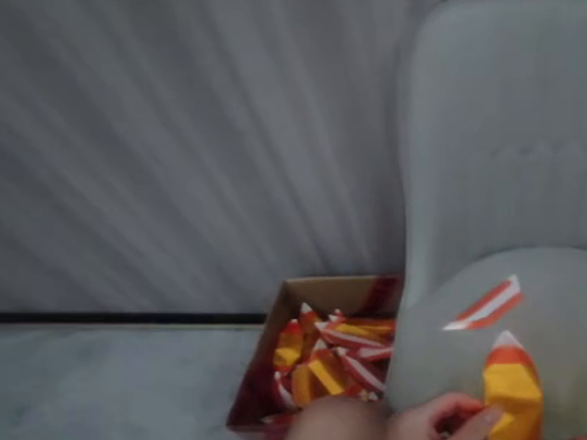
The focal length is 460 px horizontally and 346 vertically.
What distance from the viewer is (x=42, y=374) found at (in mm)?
1512

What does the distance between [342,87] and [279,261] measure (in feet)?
1.763

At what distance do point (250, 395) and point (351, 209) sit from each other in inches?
18.23

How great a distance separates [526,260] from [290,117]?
0.461 metres

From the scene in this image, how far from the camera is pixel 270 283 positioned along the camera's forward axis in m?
1.173

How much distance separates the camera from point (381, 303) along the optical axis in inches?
39.62

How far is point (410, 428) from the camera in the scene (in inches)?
12.55

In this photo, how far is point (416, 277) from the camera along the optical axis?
2.118ft

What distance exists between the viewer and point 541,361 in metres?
0.488

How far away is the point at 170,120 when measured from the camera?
835 millimetres

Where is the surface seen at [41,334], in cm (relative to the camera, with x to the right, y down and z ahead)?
(-73.6, 48.4, 173.2)

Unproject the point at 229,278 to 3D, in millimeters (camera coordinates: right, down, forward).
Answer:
(-143, 186, 1197)

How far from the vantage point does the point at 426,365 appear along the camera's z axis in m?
0.541

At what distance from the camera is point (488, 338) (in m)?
0.545

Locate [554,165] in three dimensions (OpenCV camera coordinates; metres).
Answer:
(0.347, -0.109, 0.574)
